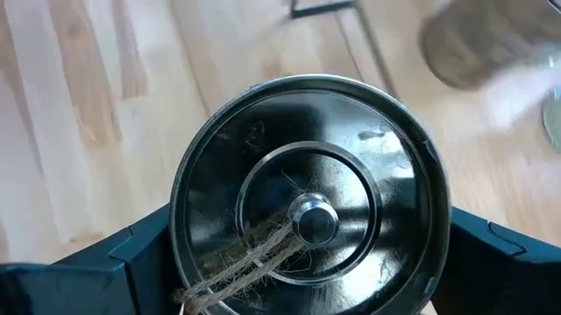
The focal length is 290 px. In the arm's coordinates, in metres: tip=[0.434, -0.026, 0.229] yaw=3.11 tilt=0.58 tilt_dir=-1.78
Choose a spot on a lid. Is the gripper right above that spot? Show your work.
Lid: pixel (312, 152)
Going straight down, the gripper lands at: (306, 205)
Gap right in the picture ~ -0.005 m, after correcting for the viewing angle (in raw pixels, the point is right of the landing spot)
Gap up in the picture ~ 0.012 m
Picture right, in the arm's axes = (cos(yaw), sin(yaw)) = (cos(3.11), sin(3.11)) = (-1.000, 0.032)
Picture up, in the arm's axes = (-sin(yaw), cos(yaw)) = (-0.032, -1.000)
Move = gap right * picture right + gap up * picture up = -0.005 * (-1.000, 0.032) + 0.012 * (-0.032, -1.000) = (0.005, -0.012) m
Target = tip + move = (0.434, -0.026) + (0.005, -0.012) = (0.439, -0.038) m
Distance to move = sqrt(0.005**2 + (-0.012)**2) = 0.013 m
Lined up (within 0.02 m)? 0.013 < 0.02, so yes
